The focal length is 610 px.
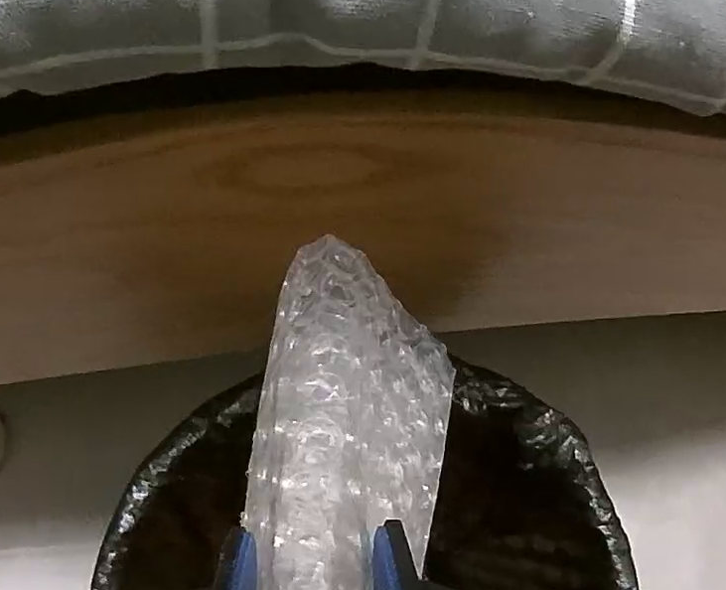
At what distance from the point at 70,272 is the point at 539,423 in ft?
0.779

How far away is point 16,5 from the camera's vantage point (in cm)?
9.6

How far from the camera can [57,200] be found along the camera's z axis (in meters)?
0.175

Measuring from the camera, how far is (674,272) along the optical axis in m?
0.305

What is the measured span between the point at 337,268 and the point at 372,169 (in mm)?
57

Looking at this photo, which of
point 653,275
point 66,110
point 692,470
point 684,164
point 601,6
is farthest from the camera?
point 692,470

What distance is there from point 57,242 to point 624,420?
0.578m

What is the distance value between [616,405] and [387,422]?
21.13 inches

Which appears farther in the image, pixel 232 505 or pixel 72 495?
pixel 72 495

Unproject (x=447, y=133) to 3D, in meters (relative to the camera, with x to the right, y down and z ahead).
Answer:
(0.027, -0.051, 0.186)

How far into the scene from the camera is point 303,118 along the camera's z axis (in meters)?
0.170

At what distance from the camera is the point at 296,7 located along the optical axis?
11.8 cm

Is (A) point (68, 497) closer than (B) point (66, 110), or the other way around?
(B) point (66, 110)

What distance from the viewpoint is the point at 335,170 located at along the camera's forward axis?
0.194 m

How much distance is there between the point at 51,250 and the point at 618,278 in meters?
0.265

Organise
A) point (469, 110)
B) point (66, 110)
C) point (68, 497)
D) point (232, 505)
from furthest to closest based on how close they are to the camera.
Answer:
point (68, 497) → point (232, 505) → point (469, 110) → point (66, 110)

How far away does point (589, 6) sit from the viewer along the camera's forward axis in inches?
5.01

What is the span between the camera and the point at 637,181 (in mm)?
223

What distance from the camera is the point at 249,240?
222mm

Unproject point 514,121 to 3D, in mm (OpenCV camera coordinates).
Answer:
(48, -55, 183)

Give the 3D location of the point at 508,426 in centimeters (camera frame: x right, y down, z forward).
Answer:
(7.7, 6.7, 31.0)

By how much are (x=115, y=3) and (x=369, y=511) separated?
0.118m

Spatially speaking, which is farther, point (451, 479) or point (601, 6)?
point (451, 479)
